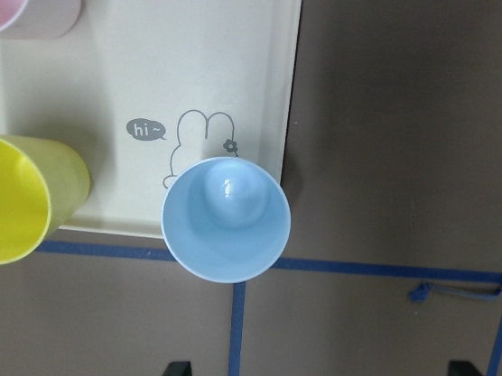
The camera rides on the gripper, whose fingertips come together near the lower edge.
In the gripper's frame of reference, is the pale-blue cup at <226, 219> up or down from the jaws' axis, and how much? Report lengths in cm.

3.7 cm up

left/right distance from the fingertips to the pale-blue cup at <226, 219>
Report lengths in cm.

6.4 cm left

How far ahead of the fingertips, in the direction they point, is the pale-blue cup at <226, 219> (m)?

0.171 m

